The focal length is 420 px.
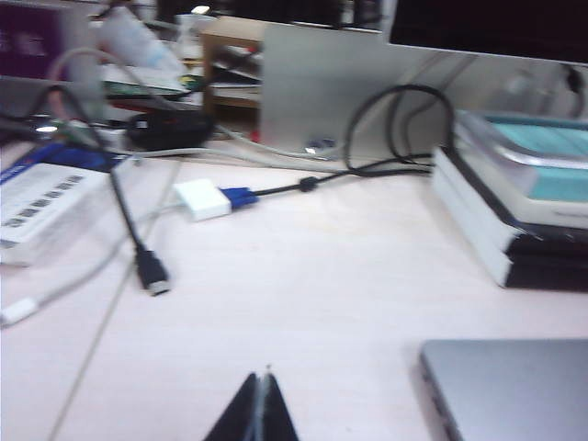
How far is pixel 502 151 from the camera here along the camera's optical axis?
1.291ft

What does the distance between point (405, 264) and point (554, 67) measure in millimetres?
299

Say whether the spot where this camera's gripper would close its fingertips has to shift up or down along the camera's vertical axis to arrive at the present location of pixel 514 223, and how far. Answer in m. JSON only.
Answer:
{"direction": "up", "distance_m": 0.036}

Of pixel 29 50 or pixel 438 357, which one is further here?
pixel 29 50

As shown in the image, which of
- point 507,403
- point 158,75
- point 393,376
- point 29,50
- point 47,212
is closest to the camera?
point 507,403

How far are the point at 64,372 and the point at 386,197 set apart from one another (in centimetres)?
37.0

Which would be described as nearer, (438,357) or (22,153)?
(438,357)

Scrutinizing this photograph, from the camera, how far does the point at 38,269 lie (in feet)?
1.096

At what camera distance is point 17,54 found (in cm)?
47.4

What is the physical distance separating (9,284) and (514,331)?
39.1 centimetres

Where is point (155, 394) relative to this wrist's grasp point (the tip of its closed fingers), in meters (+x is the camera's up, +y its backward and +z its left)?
(-0.066, -0.157, 0.078)

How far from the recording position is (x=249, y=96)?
1.954 feet

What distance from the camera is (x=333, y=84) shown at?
0.534 m

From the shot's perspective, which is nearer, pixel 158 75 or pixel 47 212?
pixel 47 212

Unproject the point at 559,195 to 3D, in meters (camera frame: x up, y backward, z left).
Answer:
(0.023, -0.372, -0.229)

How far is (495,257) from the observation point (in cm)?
38.6

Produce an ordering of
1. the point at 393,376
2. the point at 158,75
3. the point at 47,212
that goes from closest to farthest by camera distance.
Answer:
the point at 393,376, the point at 47,212, the point at 158,75

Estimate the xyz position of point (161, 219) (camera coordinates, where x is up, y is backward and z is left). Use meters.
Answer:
(0.003, -0.415, 0.140)

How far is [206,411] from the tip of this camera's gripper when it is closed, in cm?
17.5

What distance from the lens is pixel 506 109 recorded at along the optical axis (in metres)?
0.510

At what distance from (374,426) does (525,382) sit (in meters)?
0.101

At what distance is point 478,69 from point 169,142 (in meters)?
0.387

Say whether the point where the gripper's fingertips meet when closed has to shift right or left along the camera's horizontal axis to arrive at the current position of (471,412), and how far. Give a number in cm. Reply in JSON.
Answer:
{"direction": "right", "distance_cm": 10.7}

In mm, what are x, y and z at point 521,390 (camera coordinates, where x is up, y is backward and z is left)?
(-104, -258, -135)

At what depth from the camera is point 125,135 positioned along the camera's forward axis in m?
0.529

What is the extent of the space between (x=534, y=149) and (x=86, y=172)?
45.0 cm

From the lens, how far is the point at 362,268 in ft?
1.240
